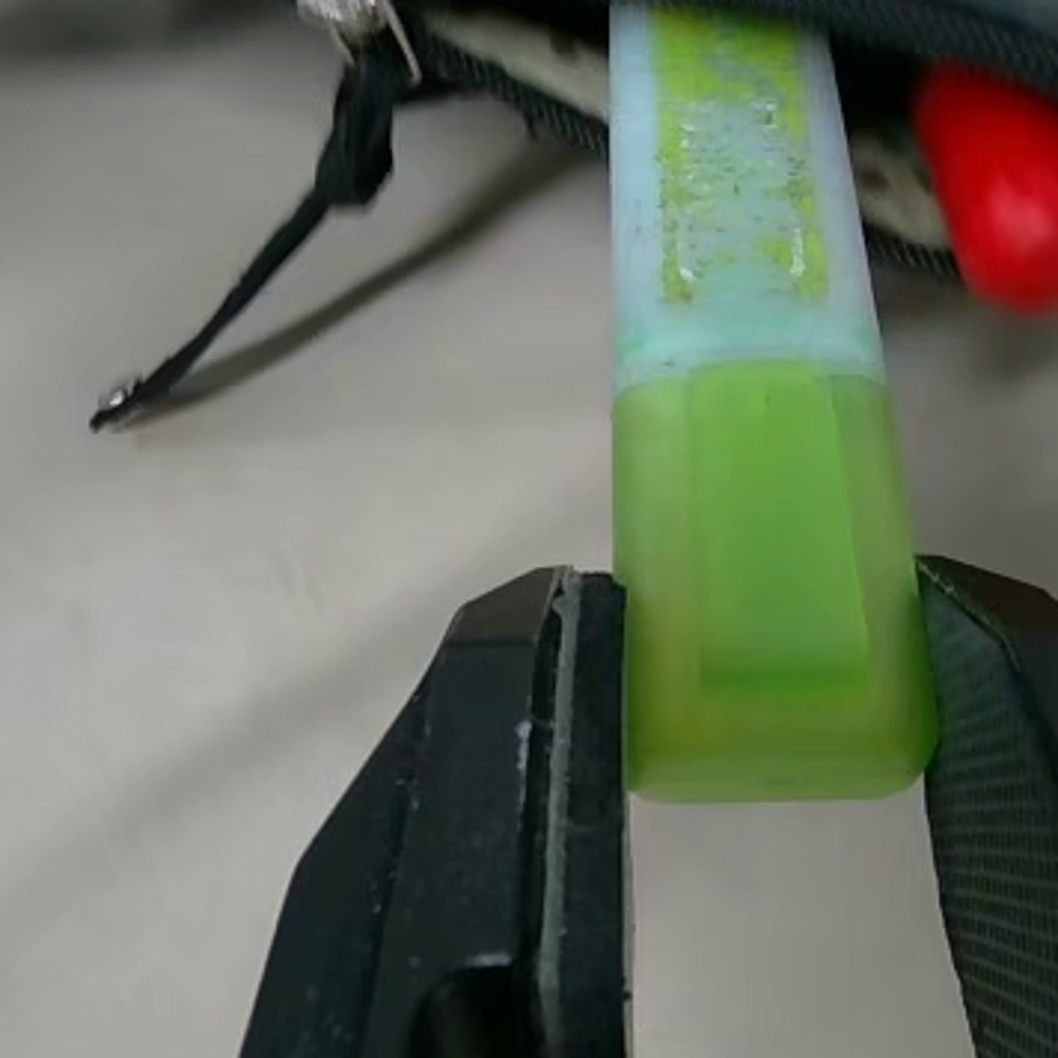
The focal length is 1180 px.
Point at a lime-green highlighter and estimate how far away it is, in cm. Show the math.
Position in the image: (759, 518)
Edges: (615, 407), (885, 391)
Apparent size = sqrt((885 - 615)^2 + (407 - 391)^2) = 270 px
Actual size ≈ 2.3 cm
Depth = focal length * actual size / apparent size = 1180 * 2.3 / 270 = 10.1 cm
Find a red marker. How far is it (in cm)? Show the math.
Position in the image: (1023, 200)
Edges: (986, 79), (1057, 309)
Apparent size = sqrt((1057 - 986)^2 + (309 - 79)^2) = 241 px
Actual size ≈ 2.7 cm
Depth = focal length * actual size / apparent size = 1180 * 2.7 / 241 = 13.2 cm
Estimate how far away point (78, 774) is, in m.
0.162
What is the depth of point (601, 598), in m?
0.086
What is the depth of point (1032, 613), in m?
0.081
